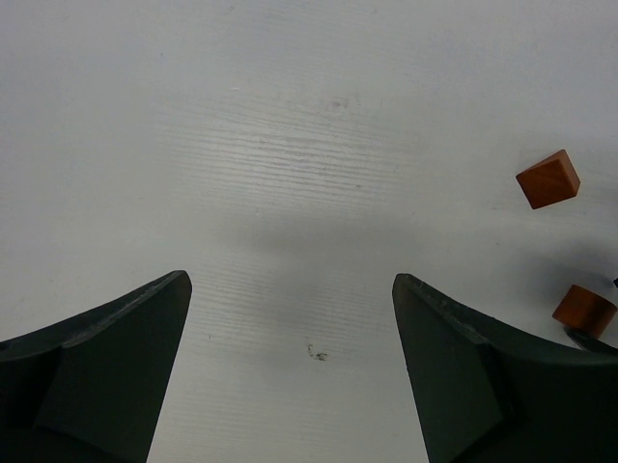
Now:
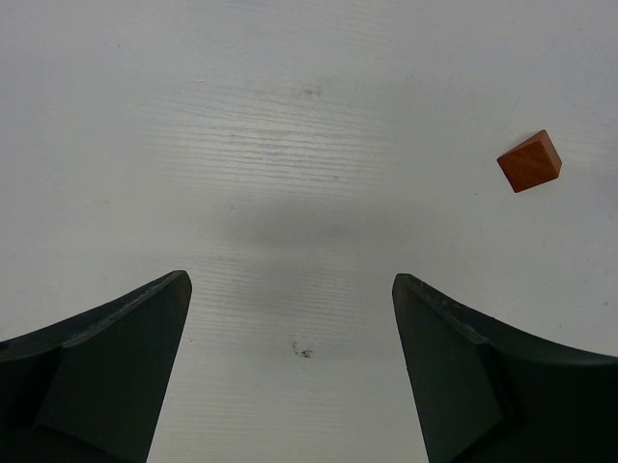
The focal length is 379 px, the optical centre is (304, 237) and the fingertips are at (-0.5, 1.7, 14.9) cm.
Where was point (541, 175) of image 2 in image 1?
[559, 193]
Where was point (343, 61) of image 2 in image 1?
[370, 76]
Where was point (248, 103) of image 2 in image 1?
[279, 112]
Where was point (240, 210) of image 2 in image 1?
[265, 213]
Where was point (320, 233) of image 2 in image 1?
[340, 239]
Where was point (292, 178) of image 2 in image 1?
[316, 185]
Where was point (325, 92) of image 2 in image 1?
[352, 104]
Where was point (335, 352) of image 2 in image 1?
[349, 357]
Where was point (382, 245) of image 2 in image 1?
[400, 253]
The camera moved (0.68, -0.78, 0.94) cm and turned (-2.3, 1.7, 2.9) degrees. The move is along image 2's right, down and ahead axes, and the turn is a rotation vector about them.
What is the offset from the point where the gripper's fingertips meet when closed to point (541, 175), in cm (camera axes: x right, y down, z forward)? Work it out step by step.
Same point in image 1: (559, 193)
Lens distortion: small
Without the rotation = (559, 193) rotated by (2.3, -1.7, -2.9) degrees = (542, 166)
Parallax in y = 166 - 175 = -9 px, too small to triangulate
Depth ≈ 25.5 cm
Right of the camera ≈ 16.2 cm
Down from the camera ≈ -4.2 cm
Offset = (right, down, depth) - fingertips = (16.2, -4.2, 25.5) - (-0.5, 1.7, 14.9) = (16.7, -5.9, 10.6) cm
Between the fingers? no
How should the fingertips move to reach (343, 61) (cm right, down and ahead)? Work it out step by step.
Same point in image 1: (370, 76)
Lens distortion: small
Without the rotation = (370, 76) rotated by (2.3, -1.7, -2.9) degrees = (351, 56)
Parallax in x = 351 - 343 = 8 px, too small to triangulate
Depth ≈ 25.3 cm
Right of the camera ≈ 2.6 cm
Down from the camera ≈ -11.9 cm
Offset = (right, down, depth) - fingertips = (2.6, -11.9, 25.3) - (-0.5, 1.7, 14.9) = (3.1, -13.6, 10.4) cm
Between the fingers? no
